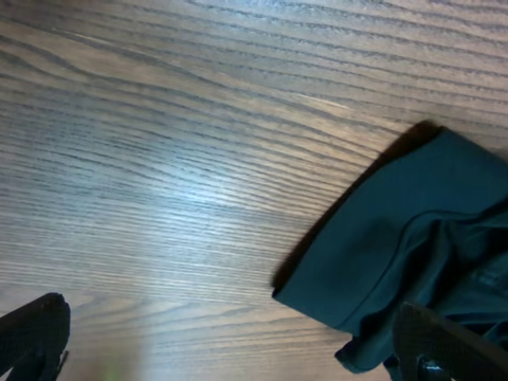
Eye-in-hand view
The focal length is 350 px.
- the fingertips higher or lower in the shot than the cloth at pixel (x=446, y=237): lower
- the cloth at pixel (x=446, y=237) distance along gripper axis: 116 millimetres
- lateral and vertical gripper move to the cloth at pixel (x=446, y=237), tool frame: right 138 millimetres; down 53 millimetres
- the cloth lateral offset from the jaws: right 138 millimetres
